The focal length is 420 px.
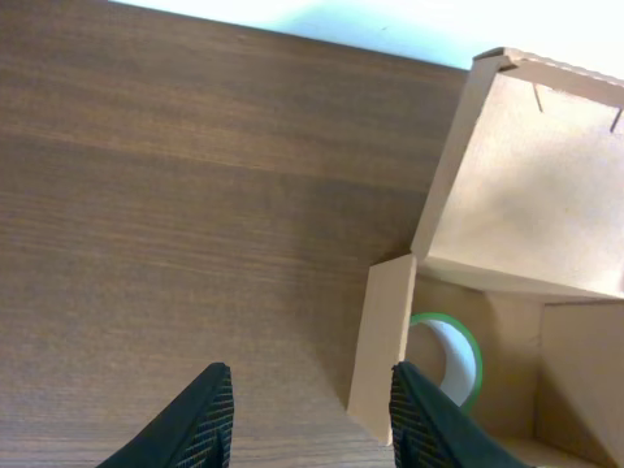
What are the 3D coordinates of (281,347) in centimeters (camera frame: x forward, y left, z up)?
(37.7, 2.7, -10.1)

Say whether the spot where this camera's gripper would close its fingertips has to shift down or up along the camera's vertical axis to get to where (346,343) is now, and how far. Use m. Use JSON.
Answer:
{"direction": "down", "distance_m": 0.067}

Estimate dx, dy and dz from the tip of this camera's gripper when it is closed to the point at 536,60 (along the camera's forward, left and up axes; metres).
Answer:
(0.143, -0.128, 0.133)

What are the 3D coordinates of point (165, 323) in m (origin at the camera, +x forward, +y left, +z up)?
(0.364, 0.126, -0.077)

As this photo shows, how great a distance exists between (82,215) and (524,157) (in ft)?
1.177

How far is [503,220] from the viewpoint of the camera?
0.303 m

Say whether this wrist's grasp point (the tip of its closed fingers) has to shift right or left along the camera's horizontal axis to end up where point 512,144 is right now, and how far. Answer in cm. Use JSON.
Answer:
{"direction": "right", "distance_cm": 13.7}

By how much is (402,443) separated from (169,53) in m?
0.422

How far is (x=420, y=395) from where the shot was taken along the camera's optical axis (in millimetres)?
75

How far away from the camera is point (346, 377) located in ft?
1.250

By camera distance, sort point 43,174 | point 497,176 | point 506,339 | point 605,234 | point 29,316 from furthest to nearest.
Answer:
point 506,339, point 43,174, point 29,316, point 605,234, point 497,176

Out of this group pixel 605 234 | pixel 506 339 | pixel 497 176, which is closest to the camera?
pixel 497 176

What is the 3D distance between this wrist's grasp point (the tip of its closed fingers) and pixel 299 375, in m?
0.295

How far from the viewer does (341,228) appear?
0.406 m

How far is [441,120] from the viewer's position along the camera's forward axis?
447 millimetres

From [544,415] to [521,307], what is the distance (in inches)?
4.01

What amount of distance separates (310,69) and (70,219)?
26.8 cm

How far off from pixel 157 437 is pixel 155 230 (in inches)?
13.28

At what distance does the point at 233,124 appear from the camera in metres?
0.408

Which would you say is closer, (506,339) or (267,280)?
(267,280)

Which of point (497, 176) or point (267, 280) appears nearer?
point (497, 176)

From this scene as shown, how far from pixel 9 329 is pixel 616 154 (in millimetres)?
484

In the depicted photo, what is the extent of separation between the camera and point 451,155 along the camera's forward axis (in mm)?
280

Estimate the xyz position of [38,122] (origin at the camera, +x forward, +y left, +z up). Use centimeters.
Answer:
(37.8, 24.5, 10.0)

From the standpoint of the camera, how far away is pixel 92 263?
0.364m

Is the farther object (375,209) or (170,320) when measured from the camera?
(375,209)

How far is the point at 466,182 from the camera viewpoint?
291 mm
